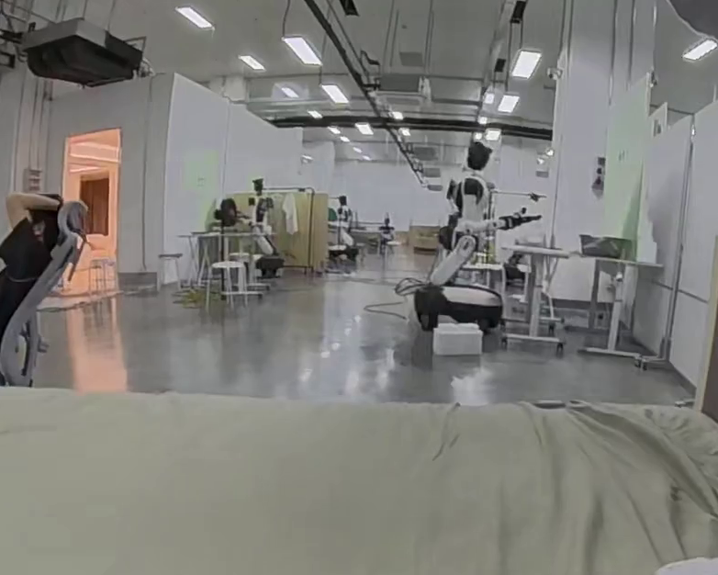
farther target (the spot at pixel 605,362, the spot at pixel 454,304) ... spot at pixel 454,304
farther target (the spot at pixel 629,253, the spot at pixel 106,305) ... spot at pixel 106,305
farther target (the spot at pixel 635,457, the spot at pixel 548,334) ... spot at pixel 548,334
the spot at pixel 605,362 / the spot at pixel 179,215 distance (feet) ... 18.2
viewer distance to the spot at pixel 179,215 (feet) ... 22.1
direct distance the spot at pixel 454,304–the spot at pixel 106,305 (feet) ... 13.7
